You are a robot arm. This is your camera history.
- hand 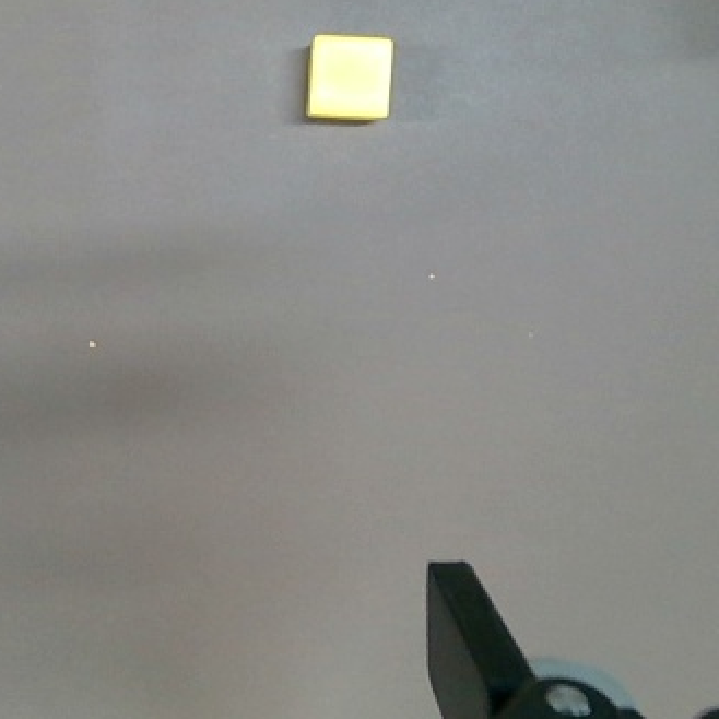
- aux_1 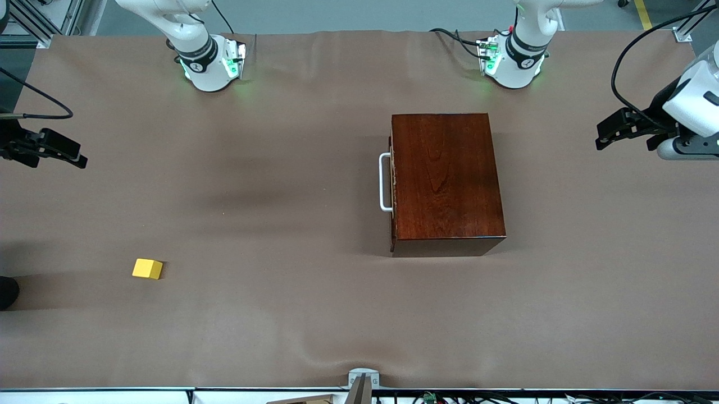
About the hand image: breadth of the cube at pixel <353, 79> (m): 0.053
